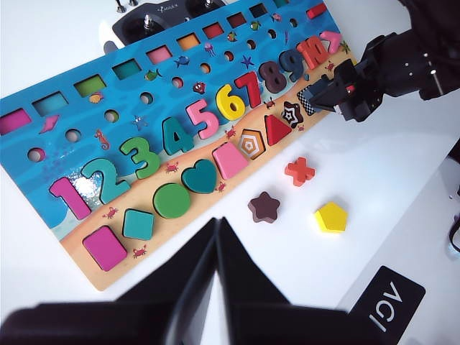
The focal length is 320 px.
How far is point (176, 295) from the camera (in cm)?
8.5
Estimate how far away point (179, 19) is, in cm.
37.9
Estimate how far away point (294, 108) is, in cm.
40.5
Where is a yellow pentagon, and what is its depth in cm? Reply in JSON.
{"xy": [331, 215], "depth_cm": 36.9}
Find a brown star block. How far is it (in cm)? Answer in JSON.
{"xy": [264, 206], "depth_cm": 34.9}
